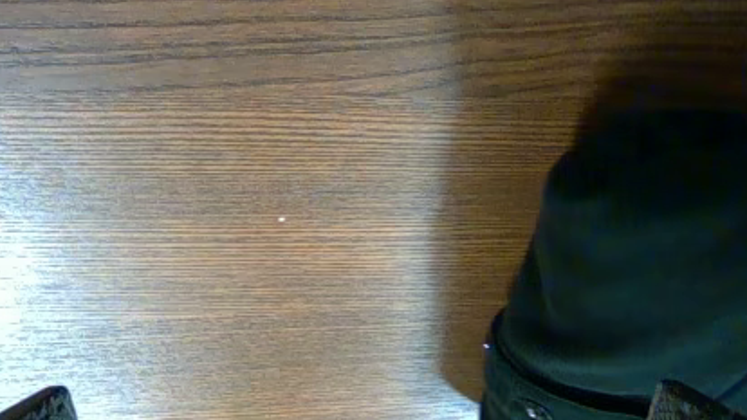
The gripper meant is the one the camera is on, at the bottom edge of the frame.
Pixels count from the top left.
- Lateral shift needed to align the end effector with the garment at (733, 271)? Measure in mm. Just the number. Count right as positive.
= 106
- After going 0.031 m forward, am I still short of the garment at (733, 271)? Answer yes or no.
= Yes.
